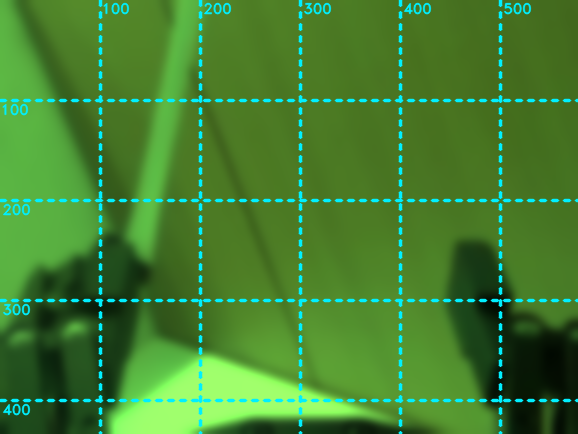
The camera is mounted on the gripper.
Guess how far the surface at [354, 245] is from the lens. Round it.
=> Approximately 0.60 m
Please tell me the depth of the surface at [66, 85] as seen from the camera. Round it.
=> Approximately 0.99 m
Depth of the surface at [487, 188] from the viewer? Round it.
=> Approximately 0.46 m
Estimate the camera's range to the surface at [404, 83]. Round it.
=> Approximately 0.47 m
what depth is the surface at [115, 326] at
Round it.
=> Approximately 0.16 m
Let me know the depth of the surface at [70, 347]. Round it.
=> Approximately 0.16 m
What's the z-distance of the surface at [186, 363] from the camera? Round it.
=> Approximately 0.95 m
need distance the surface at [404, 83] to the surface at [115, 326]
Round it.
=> Approximately 0.35 m
